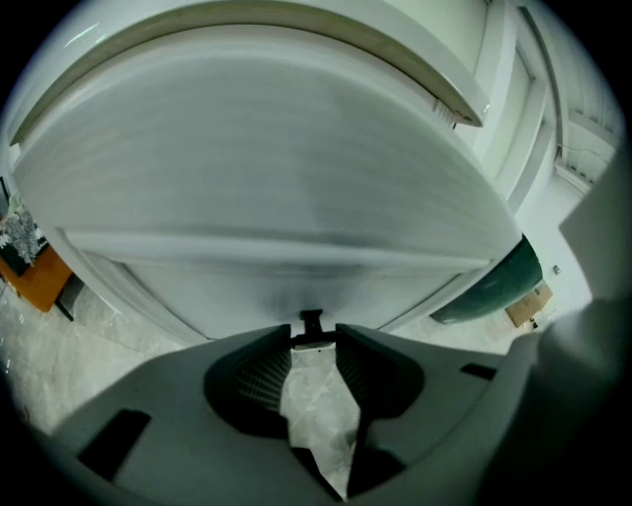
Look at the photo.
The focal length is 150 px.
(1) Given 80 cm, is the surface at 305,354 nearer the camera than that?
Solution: yes
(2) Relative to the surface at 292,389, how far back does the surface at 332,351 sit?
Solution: 13.3 cm
